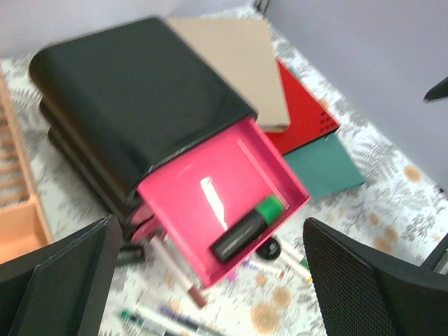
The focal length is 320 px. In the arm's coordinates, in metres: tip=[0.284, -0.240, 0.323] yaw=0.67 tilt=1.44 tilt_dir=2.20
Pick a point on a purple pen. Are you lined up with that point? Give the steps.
Purple pen: pixel (200, 328)
Going straight down, the gripper lands at: (149, 321)
Offset right in the picture ≈ 0.065 m
Offset up in the picture ≈ -0.007 m
Picture right, in the arm's axes = (cos(yaw), sin(yaw)) = (cos(0.67), sin(0.67)) = (0.784, 0.621)
Picture up, in the arm's axes = (-sin(yaw), cos(yaw)) = (-0.621, 0.784)
Move = offset right × picture right + offset up × picture up = 0.065 × (0.784, 0.621) + (-0.007) × (-0.621, 0.784) = (0.055, 0.035) m
Target = tip + move = (0.284, -0.240) + (0.055, 0.035) = (0.339, -0.205) m
Distance to move = √(0.055² + 0.035²) = 0.065 m
Lined up (within 0.02 m)? 0.065 ≥ 0.02, so no
